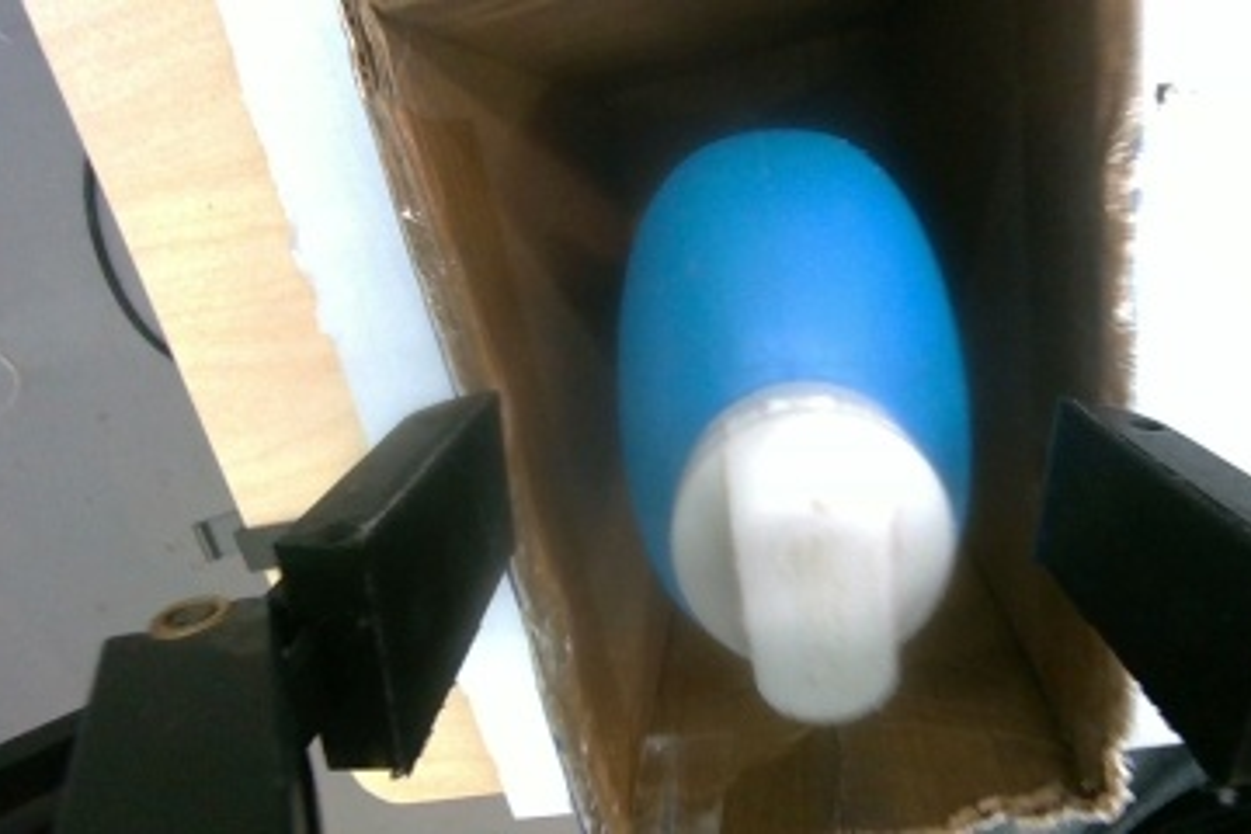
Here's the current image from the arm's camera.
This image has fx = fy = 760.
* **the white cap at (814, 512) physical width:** 3.2 cm
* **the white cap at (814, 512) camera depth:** 7.7 cm
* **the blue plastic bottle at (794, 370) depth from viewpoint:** 9.5 cm
